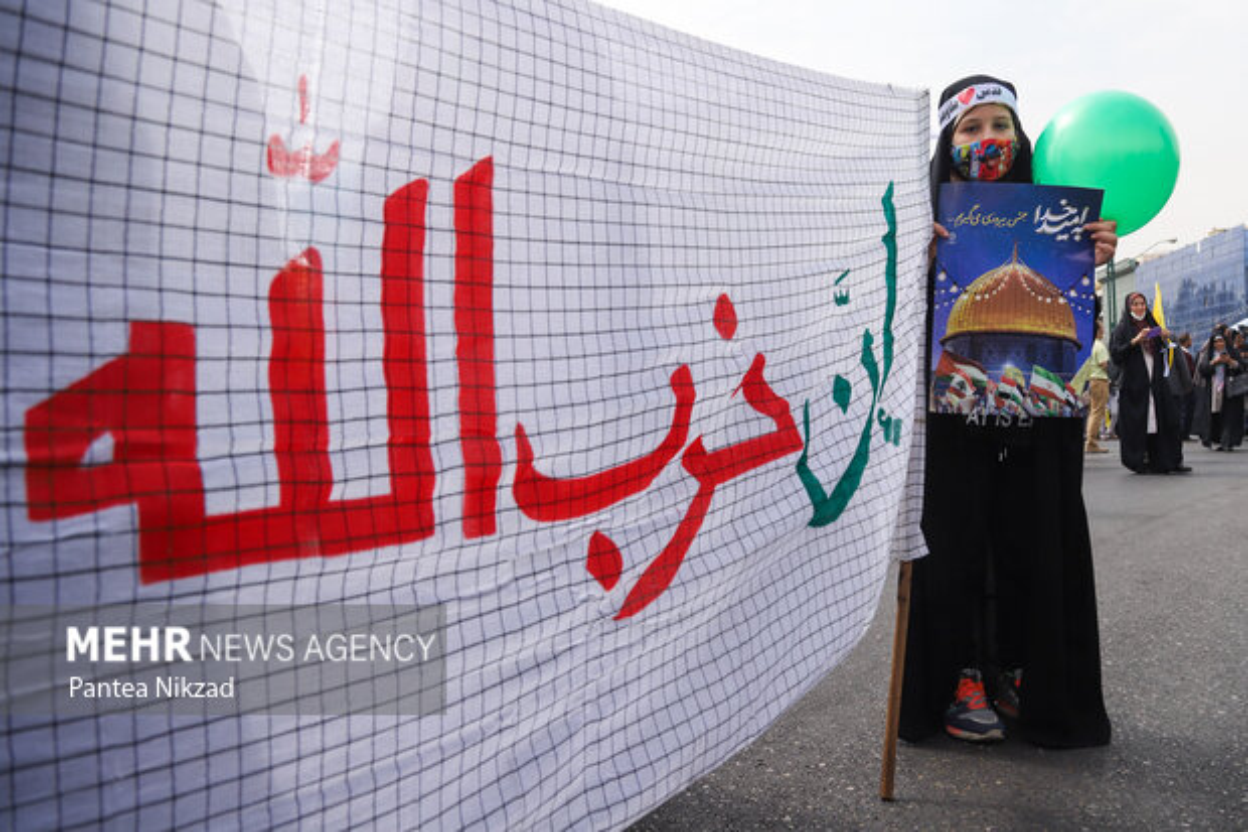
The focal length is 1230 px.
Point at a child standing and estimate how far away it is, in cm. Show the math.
Pixel: (1003, 522)
Edges: (985, 75), (1003, 734)
Apparent size = sqrt((1003 - 985)**2 + (734 - 75)**2) = 659 px
Physical size ~ 130.9 cm
Distance from the camera = focal length * physical size / apparent size = 1230 * 130.9 / 659 = 244.3 cm
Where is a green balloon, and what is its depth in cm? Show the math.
Pixel: (1112, 154)
Edges: (1049, 121), (1172, 186)
Apparent size = sqrt((1172 - 1049)**2 + (186 - 121)**2) = 139 px
Physical size ~ 27.4 cm
Distance from the camera = focal length * physical size / apparent size = 1230 * 27.4 / 139 = 242.5 cm
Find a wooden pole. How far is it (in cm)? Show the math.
Pixel: (896, 683)
Edges: (886, 798), (906, 561)
Apparent size = sqrt((906 - 886)**2 + (798 - 561)**2) = 238 px
Physical size ~ 41.6 cm
Distance from the camera = focal length * physical size / apparent size = 1230 * 41.6 / 238 = 215.0 cm
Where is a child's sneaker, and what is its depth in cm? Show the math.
Pixel: (973, 712)
Edges: (963, 671), (981, 742)
Apparent size = sqrt((981 - 963)**2 + (742 - 671)**2) = 73 px
Physical size ~ 14.3 cm
Distance from the camera = focal length * physical size / apparent size = 1230 * 14.3 / 73 = 240.9 cm
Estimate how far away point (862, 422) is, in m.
2.174
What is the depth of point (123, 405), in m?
1.356
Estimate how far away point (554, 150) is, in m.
1.703
